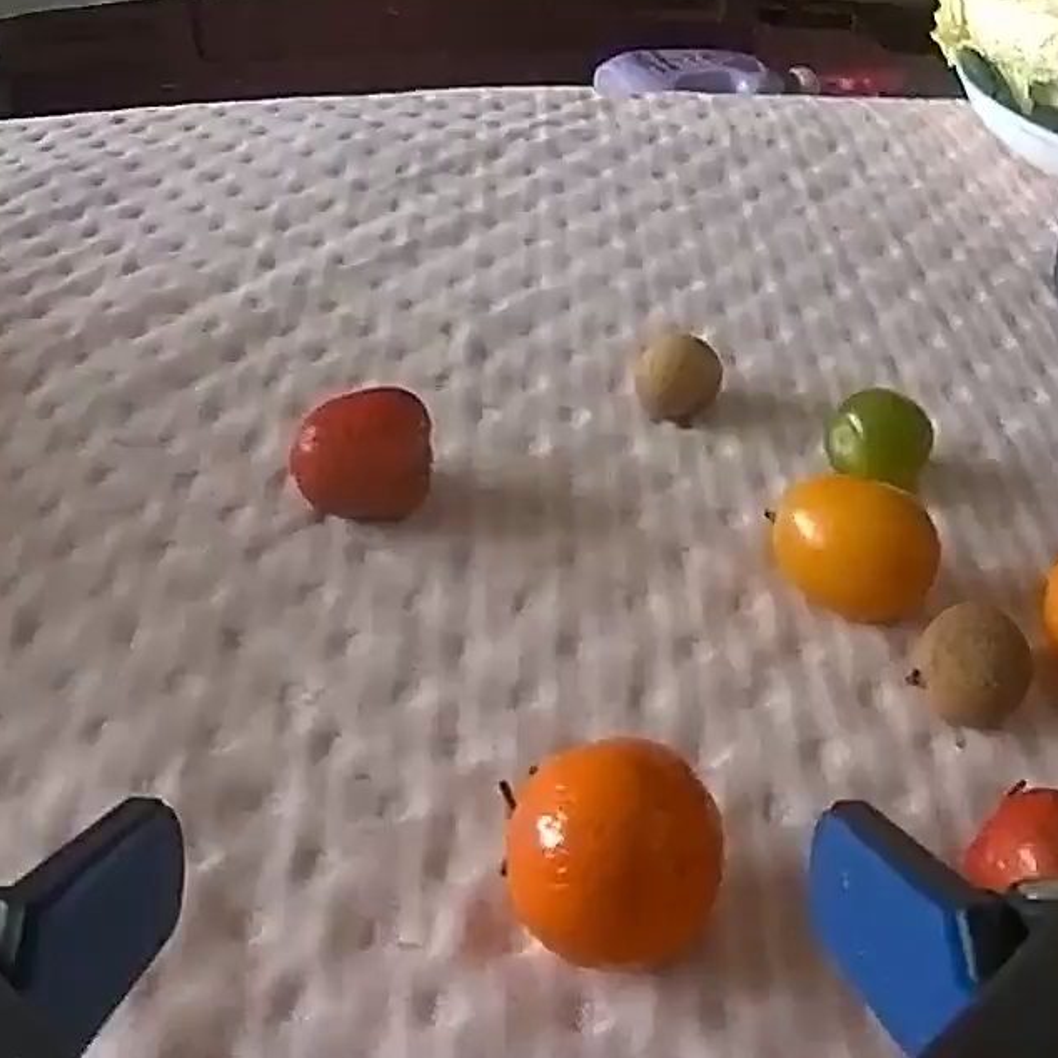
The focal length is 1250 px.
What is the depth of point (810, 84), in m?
1.723
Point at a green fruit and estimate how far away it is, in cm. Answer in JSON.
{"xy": [878, 438], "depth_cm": 30.7}
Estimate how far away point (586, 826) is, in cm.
19.8
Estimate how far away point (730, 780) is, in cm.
24.6
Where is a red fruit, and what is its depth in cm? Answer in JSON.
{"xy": [357, 459], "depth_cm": 29.7}
